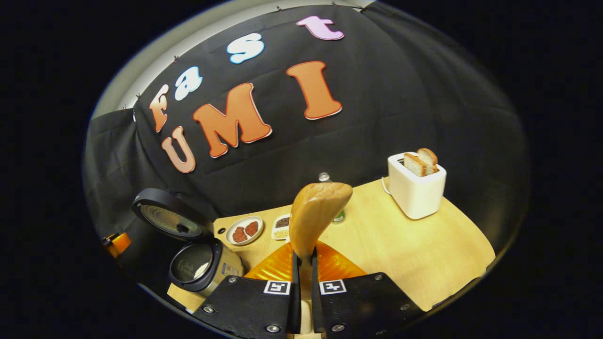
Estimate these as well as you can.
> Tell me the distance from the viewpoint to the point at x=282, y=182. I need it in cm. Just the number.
70.8
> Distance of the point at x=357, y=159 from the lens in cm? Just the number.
62.8
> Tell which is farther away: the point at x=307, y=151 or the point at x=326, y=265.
point at x=307, y=151
